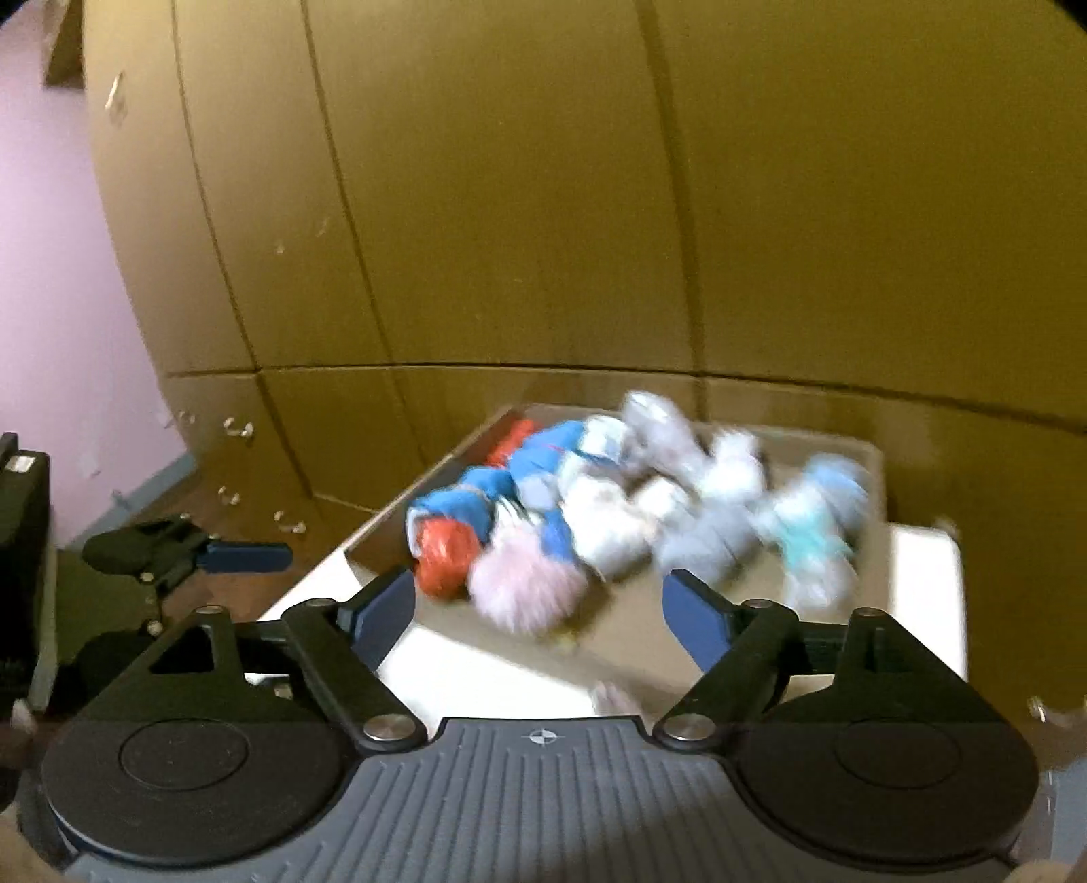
Jaw opening for the pink fluffy toy?
(A) 65 millimetres (B) 447 millimetres (C) 124 millimetres (D) 236 millimetres
A
So how far away from us is the cardboard tray in this picture?
(A) 271 millimetres (B) 593 millimetres
A
What depth would a depth sensor at the camera report for the pink fluffy toy?
(A) 279 millimetres (B) 178 millimetres (C) 72 millimetres (D) 113 millimetres
A
